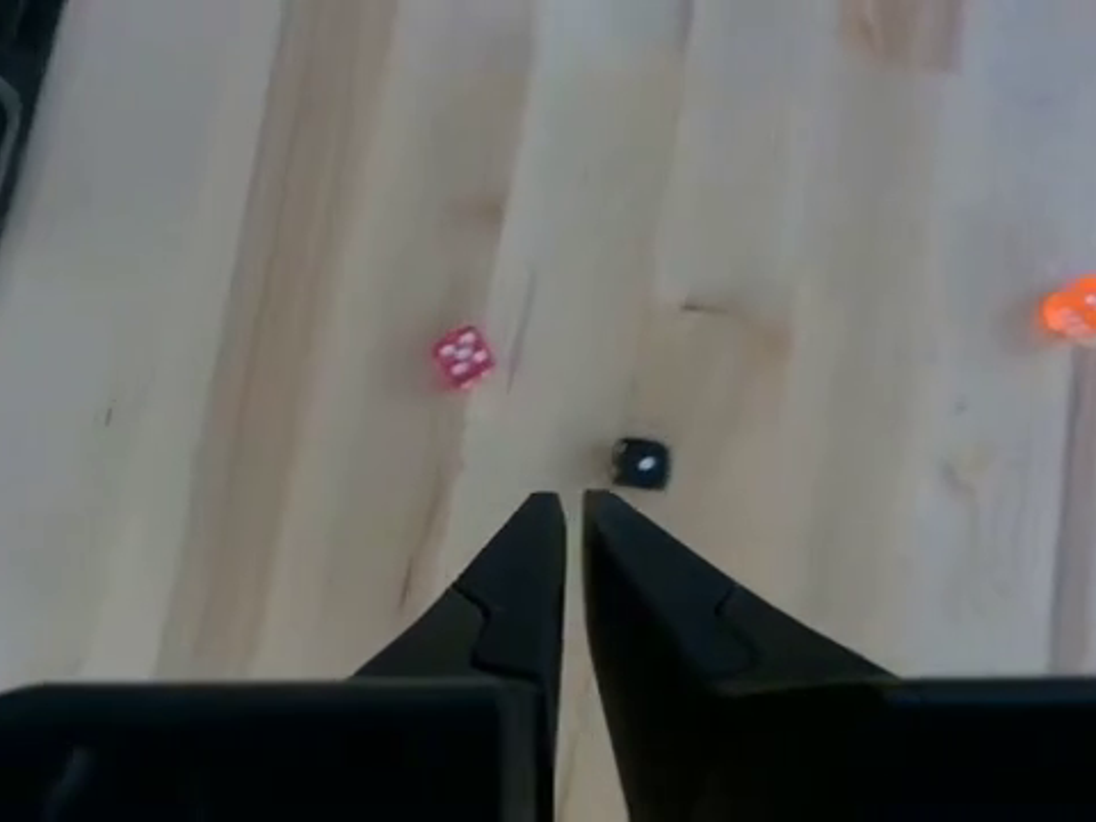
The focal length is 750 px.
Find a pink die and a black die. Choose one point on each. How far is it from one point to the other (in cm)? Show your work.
Pink die: at (462, 357), depth: about 20.2 cm
Black die: at (640, 464), depth: about 20.0 cm
Gap in the image plane: about 5.6 cm
Depth gap = 20.2 - 20.0 = 0.2 cm
Distance = sqrt(gap in the image plane^2 + depth gap^2) = sqrt(5.6^2 + 0.2^2) = 5.6 cm
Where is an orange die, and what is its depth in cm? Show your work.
Pixel: (1078, 309)
Opposite edges: (1081, 275), (1081, 341)
Size in the image = 341 - 275 = 66 px
Physical size: about 2.0 cm
Distance = focal length * physical size / size in the image = 750 * 2.0 / 66 = 22.7 cm
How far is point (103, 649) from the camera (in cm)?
20.0
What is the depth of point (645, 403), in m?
0.22
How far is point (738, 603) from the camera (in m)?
0.07
